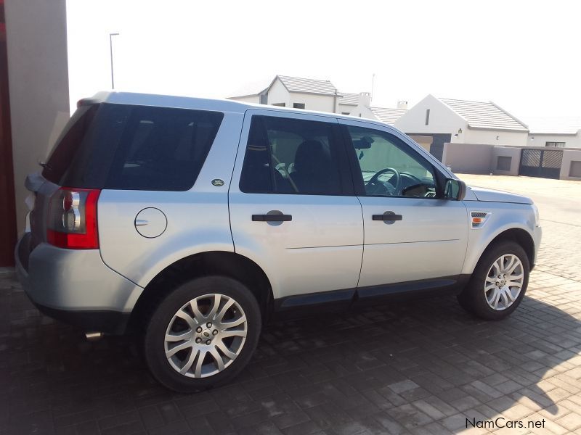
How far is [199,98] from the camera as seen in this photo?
336 cm

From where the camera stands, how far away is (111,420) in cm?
296

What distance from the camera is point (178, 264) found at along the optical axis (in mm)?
3203

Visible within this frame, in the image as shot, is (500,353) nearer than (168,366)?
No

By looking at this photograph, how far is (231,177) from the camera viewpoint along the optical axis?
10.8 feet

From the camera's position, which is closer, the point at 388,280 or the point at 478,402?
the point at 478,402

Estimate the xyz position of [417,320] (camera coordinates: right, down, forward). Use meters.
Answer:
(1.28, 1.04, 4.86)

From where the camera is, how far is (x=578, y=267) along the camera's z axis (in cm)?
721

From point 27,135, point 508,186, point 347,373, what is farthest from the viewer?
point 508,186

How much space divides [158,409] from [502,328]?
3.33 metres

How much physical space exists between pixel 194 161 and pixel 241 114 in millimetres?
519

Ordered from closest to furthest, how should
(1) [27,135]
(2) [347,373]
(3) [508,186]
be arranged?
1. (2) [347,373]
2. (1) [27,135]
3. (3) [508,186]

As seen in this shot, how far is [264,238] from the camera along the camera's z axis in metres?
3.35

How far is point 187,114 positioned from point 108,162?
63 centimetres

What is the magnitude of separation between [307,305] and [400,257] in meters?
0.92

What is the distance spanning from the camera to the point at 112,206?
2.86m

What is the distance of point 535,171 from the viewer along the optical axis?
98.1ft

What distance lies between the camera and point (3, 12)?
5387 millimetres

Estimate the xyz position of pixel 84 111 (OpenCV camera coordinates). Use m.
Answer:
(-1.34, -0.69, 3.12)

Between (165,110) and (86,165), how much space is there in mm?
627

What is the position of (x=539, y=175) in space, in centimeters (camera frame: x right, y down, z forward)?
(1535, -262, 2969)

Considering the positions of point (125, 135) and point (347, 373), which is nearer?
point (125, 135)

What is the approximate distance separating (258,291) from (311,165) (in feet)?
3.41
